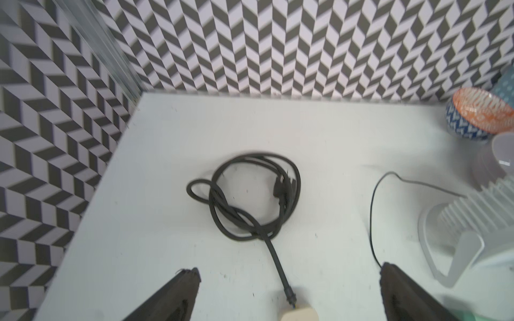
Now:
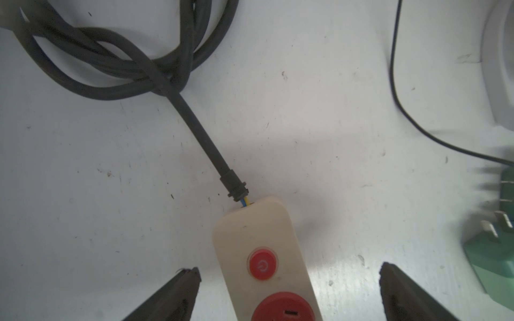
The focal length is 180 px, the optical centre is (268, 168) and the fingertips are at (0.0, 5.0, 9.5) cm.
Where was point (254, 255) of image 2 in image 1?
out of view
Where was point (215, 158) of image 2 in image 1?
[282, 277]
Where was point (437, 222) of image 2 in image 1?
out of view
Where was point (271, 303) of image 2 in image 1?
out of view
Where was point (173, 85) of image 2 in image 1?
[269, 237]
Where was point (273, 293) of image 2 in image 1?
out of view
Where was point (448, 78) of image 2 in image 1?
[402, 247]
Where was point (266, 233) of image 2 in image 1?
out of view
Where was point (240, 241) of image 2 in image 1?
out of view
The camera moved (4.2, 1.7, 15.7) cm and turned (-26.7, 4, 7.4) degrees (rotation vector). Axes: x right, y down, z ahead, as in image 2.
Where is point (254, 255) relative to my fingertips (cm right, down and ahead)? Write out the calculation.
Same point in image 1: out of view, so can't triangulate
Estimated depth ≈ 10.6 cm
Right of the camera ≈ -0.9 cm
Down from the camera ≈ 4.7 cm
From the fingertips = (right, down, depth) − fingertips = (-0.9, 4.7, 10.6) − (0.0, 5.0, 9.5) = (-0.9, -0.3, 1.1) cm
Would the fingertips close on that exact spot? maybe
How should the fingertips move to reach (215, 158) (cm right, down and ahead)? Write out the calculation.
Same point in image 1: (282, 277)
Lens distortion: small
Without the rotation = (282, 277) rotated by (26.7, -4, -7.4) degrees = (275, 181)
Disparity in x = 275 − 215 = 60 px
Pixels from centre = 275 − 268 = 7 px
Depth = (focal length × move right − pixels from centre × move ahead) ÷ disparity = (180 × 4.2 − 7 × 15.7) ÷ 60 = (756 − 109.9) ÷ 60 = 646.1 ÷ 60 = 10.8 cm
Right of the camera = (x − centre x) × depth ÷ focal length = (215 − 268) × 10.8 ÷ 180 = -3.2 cm
Down from the camera = (y − centre y) × depth ÷ focal length = (158 − 168) × 10.8 ÷ 180 = -0.6 cm
From the fingertips = (right, down, depth) − fingertips = (-3.2, -0.6, 10.8) − (0.0, 5.0, 9.5) = (-3.2, -5.6, 1.3) cm
Would the fingertips close on that exact spot? no
